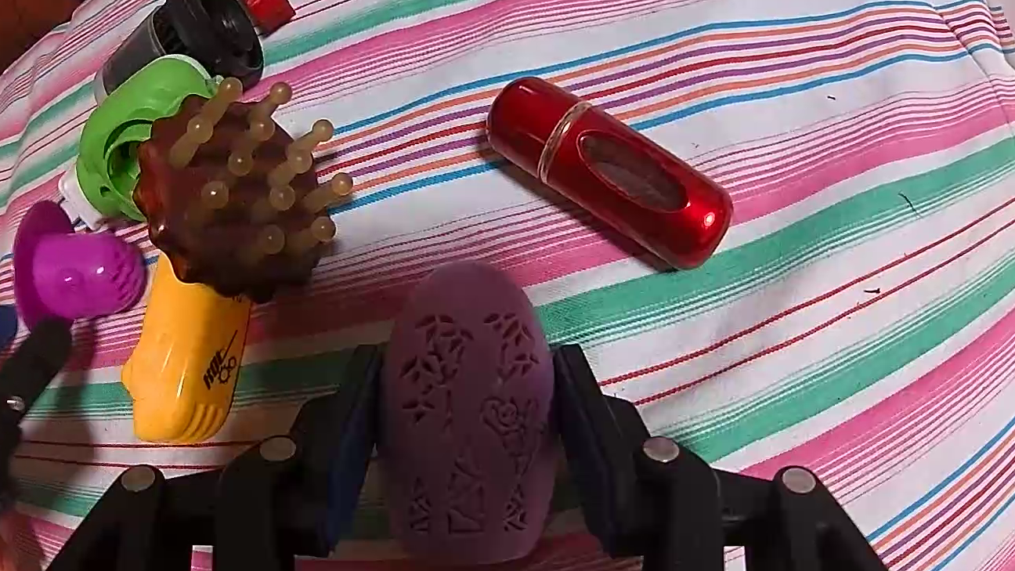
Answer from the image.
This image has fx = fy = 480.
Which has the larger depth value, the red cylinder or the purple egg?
The red cylinder.

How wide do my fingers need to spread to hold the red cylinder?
Roughly 0.025 metres.

